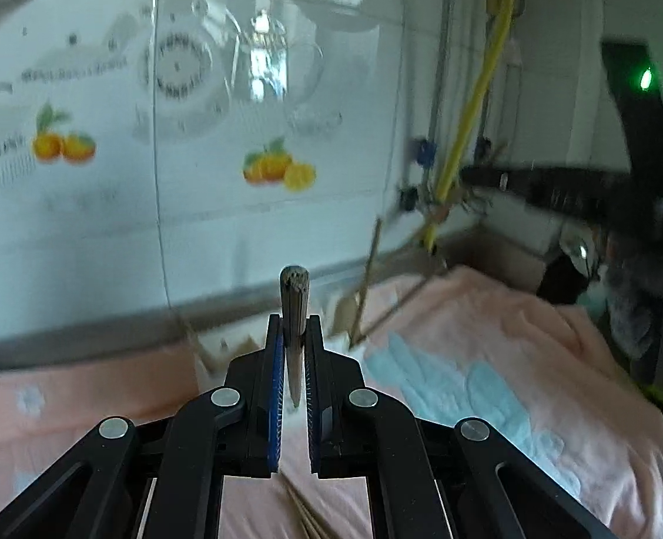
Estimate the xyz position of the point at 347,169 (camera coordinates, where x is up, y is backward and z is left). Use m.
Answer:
(0.134, -0.473, -0.022)

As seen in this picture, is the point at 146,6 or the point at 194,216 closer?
the point at 146,6

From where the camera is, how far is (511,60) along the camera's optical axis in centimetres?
53.8

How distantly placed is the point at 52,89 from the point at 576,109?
0.790 m

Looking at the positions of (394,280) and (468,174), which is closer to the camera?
(468,174)

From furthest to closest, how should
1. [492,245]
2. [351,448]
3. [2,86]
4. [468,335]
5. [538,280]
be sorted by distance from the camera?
[492,245], [538,280], [468,335], [2,86], [351,448]

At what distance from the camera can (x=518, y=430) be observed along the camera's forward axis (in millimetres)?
420

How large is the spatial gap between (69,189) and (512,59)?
0.723 meters

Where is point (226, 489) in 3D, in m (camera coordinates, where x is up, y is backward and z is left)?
(-0.237, -0.322, 0.103)

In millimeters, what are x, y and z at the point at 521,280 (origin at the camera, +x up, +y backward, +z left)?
(-30, -686, -398)

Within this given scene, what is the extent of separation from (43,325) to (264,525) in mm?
324

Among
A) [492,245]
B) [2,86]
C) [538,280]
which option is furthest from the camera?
[492,245]

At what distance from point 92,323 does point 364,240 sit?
1.320 ft

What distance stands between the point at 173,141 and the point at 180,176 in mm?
39

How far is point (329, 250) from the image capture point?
0.523 meters

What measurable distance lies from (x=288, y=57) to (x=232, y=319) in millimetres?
321

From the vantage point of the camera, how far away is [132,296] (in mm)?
372

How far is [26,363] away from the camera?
0.292 metres

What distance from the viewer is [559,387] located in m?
0.480

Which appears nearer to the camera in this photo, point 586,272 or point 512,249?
point 586,272

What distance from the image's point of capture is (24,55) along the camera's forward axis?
0.188 meters

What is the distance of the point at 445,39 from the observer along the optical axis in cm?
42.1

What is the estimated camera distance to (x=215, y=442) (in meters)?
0.064
